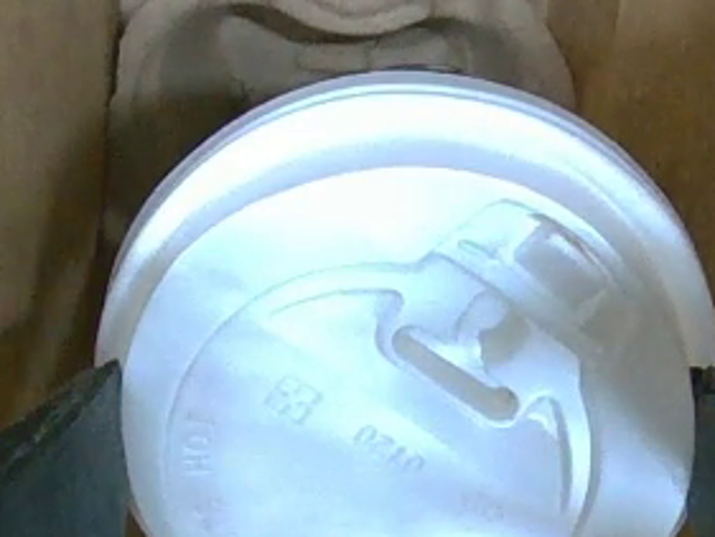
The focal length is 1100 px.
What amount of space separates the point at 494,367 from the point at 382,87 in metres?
0.038

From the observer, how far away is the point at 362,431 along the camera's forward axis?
14.7cm

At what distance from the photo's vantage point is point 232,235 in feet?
0.444

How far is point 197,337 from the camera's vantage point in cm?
14.2

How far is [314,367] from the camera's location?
0.144m

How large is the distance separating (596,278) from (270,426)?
4.7 cm

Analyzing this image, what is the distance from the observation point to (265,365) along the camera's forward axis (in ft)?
0.472

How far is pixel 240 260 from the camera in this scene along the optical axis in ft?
0.450

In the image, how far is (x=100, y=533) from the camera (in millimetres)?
128

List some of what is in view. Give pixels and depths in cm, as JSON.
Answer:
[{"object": "lidded cup", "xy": [367, 291], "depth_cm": 13.8}]

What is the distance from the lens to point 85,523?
0.402 feet

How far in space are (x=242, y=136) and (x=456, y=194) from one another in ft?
0.089

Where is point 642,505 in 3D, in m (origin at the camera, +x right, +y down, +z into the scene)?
(0.038, 0.031, 0.143)

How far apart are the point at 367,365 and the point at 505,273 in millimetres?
22

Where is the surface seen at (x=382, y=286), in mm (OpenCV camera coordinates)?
(3, 2, 138)
